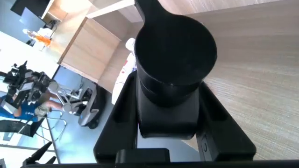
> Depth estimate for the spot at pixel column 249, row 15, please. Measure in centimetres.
Estimated at 48.6 centimetres.
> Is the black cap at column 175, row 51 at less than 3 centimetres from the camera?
No
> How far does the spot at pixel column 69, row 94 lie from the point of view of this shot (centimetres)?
The depth is 281.6 centimetres.
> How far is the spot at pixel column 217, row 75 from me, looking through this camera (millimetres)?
Approximately 468 millimetres.
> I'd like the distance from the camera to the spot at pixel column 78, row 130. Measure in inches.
It's 97.9 inches away.
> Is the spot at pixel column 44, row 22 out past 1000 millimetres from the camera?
Yes
